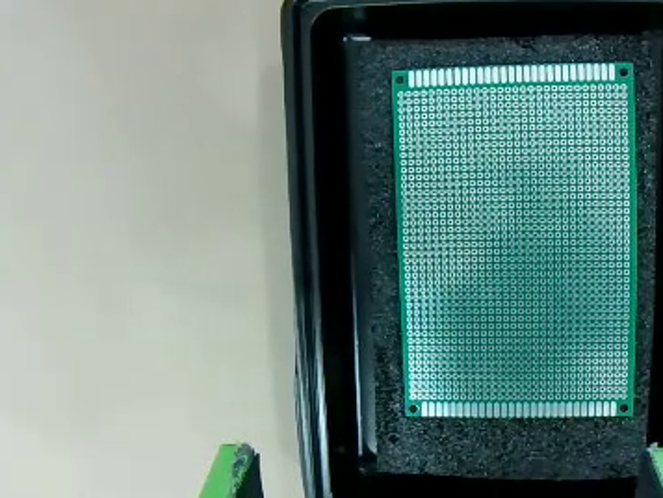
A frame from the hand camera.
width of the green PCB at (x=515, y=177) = 79 millimeters
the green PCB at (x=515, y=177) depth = 214 millimeters
